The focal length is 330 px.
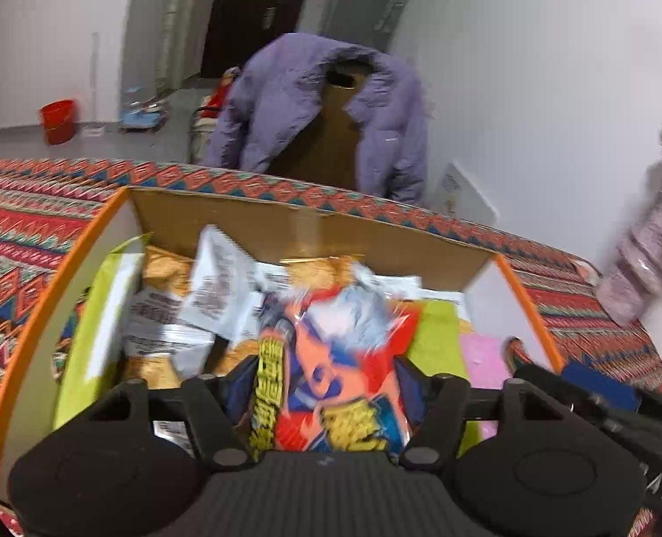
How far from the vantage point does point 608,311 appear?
41.7cm

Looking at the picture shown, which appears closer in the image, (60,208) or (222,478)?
(222,478)

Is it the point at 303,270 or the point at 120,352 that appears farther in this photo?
the point at 303,270

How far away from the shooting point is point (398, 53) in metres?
1.992

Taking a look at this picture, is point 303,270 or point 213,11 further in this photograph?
point 213,11

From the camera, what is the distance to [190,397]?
83 millimetres

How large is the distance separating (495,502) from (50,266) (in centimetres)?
32.2

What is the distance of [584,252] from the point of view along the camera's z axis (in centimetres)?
63.2

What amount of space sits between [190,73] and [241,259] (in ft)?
14.336

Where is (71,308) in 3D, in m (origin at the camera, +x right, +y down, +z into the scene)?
(-0.142, 0.020, 0.136)

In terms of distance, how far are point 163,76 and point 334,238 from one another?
3592 millimetres

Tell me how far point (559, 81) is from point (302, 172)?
886 mm

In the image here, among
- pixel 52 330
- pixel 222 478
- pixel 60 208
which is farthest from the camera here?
pixel 60 208

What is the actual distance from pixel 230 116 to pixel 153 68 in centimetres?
227.1

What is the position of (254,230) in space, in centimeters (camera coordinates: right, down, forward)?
(-5.8, -2.9, 24.4)

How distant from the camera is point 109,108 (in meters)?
1.848

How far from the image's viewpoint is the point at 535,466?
0.150 feet

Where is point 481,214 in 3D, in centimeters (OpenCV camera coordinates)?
(52.2, -19.0, 104.5)

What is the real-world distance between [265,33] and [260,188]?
424.6 cm

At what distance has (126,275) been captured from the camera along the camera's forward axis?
154mm

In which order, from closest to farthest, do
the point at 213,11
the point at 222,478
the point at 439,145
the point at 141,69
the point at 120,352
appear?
1. the point at 222,478
2. the point at 120,352
3. the point at 439,145
4. the point at 141,69
5. the point at 213,11

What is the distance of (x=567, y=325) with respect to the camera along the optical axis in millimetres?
351

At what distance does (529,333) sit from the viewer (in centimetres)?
22.2
